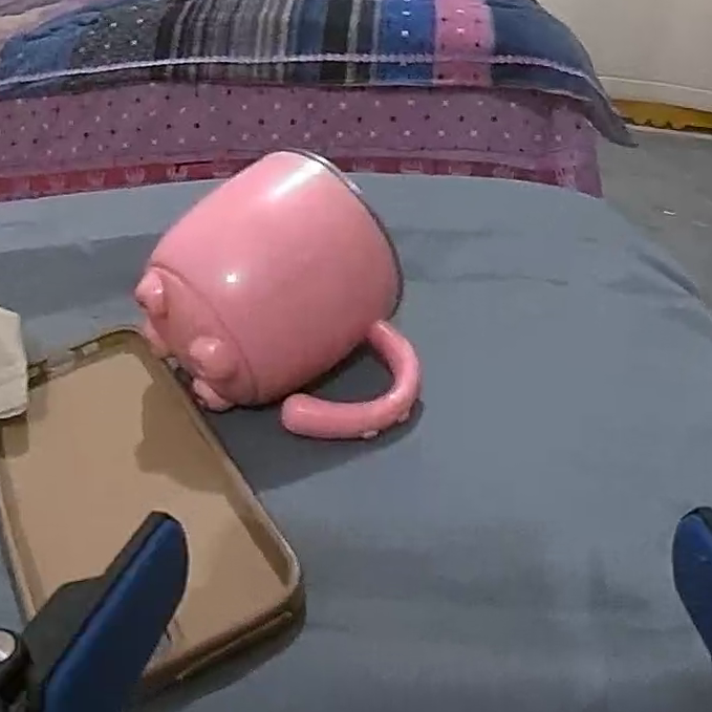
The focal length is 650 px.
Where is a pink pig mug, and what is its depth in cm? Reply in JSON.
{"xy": [279, 293], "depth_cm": 19.5}
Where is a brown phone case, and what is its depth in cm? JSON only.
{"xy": [130, 472], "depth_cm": 18.8}
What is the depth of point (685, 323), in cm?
26.6
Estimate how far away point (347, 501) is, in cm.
18.8
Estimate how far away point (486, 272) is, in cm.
28.8
